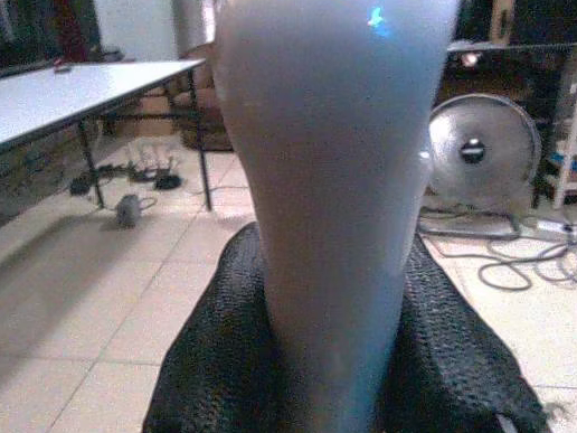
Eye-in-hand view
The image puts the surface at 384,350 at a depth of 62 millimeters.
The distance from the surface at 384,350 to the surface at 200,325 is 26 millimeters.
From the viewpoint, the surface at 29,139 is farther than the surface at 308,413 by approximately 779 millimeters.
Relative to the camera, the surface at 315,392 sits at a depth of 64 millimeters.
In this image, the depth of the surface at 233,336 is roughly 61 millimeters.
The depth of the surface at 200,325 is 64 millimeters.
